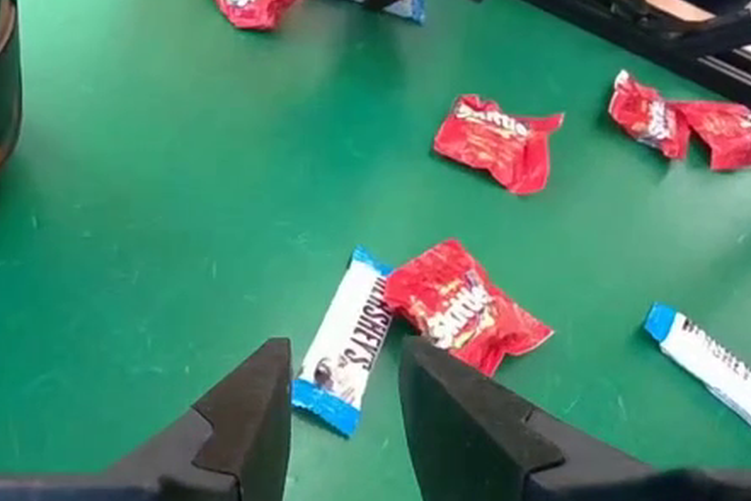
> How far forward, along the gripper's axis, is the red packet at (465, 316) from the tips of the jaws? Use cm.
14.6 cm.
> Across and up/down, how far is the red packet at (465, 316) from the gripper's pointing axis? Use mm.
68 mm to the right, then 57 mm down.
